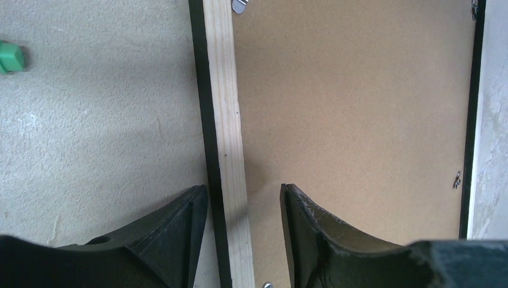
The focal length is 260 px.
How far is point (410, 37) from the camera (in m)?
0.243
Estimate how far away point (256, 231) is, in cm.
17.4
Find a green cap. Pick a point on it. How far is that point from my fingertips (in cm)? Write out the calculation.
Where the fingertips would meet: pixel (244, 190), depth ≈ 14.8 cm
Green cap: pixel (16, 66), depth ≈ 10.0 cm
Forward = object depth − fingertip depth = 10.0 − 14.8 = -4.8 cm
Right of the fingertips ≈ -8.7 cm
Down from the fingertips ≈ -5.6 cm
Straight-line distance = √(forward² + right² + down²) = √((-4.8)² + (-8.7)² + (-5.6)²) = 11.4 cm
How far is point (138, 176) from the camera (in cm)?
13.4
